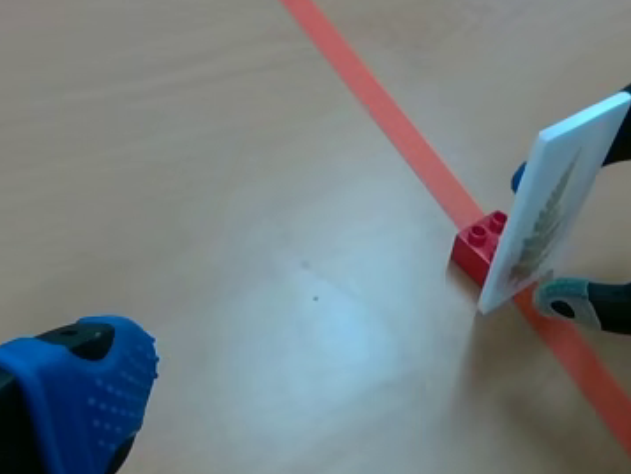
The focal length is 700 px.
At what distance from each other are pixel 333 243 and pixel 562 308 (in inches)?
4.72

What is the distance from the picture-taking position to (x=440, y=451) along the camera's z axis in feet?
0.966

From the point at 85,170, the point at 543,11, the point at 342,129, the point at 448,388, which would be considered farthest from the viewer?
the point at 543,11

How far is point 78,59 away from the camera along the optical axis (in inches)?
16.66

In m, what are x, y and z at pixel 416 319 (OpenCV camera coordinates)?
(0.049, 0.040, 0.334)

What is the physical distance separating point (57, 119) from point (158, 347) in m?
0.152

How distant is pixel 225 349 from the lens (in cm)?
31.8

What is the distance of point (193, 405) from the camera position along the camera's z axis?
0.987ft

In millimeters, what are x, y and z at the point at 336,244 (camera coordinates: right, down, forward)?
(11, 5, 358)

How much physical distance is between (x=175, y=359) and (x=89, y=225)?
8.7cm

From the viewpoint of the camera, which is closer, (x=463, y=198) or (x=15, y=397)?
(x=15, y=397)

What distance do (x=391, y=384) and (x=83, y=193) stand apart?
0.600ft

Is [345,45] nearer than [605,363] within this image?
No

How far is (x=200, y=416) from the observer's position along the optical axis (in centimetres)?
29.8

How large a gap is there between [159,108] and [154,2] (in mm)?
93

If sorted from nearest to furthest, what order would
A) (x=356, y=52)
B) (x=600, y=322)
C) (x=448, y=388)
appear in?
(x=600, y=322) < (x=448, y=388) < (x=356, y=52)

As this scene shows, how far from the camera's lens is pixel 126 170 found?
0.376 metres

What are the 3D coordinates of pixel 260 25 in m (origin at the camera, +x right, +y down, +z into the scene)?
(-0.033, -0.131, 0.455)

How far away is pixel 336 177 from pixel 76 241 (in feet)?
0.447

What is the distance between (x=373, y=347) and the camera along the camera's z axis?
0.323 metres

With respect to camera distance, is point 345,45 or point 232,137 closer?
point 232,137

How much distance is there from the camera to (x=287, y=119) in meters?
0.408

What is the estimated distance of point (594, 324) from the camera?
283 millimetres
